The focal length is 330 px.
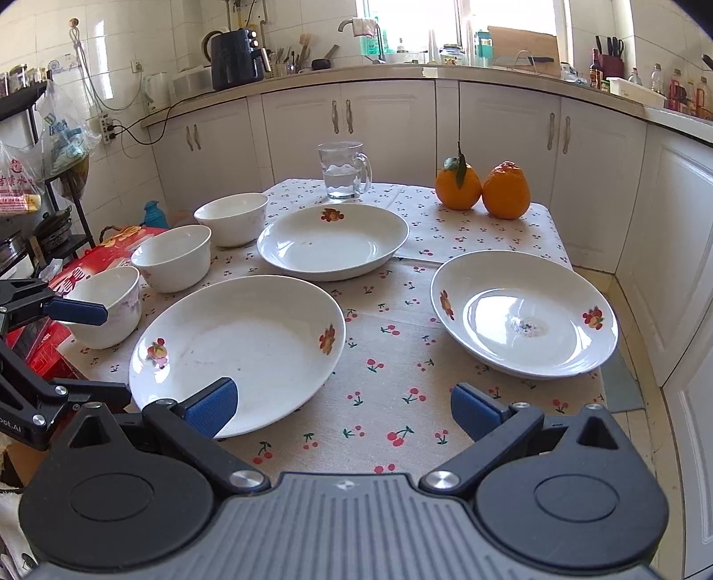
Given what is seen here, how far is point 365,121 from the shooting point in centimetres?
115.6

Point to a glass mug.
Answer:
(343, 172)

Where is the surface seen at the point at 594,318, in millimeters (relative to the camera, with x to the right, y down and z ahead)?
(236, 11, 249)

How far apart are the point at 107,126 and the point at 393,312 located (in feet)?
6.036

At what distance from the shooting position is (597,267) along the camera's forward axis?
1.105 metres

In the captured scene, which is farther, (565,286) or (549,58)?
(549,58)

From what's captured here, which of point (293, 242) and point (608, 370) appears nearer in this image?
point (293, 242)

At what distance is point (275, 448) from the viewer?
204 mm

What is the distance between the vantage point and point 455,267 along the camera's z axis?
0.317m

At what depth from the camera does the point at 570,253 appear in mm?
1134

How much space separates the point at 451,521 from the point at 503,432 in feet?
0.121

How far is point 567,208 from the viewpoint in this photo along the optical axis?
103.6 centimetres

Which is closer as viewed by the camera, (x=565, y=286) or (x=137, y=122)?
(x=565, y=286)

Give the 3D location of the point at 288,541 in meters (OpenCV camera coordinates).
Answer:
(-0.008, 0.035, 0.040)

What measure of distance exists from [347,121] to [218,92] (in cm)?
66.3

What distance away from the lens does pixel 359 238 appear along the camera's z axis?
441mm

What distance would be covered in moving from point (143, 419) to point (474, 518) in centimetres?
8.5

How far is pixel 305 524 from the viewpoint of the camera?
1.69 inches
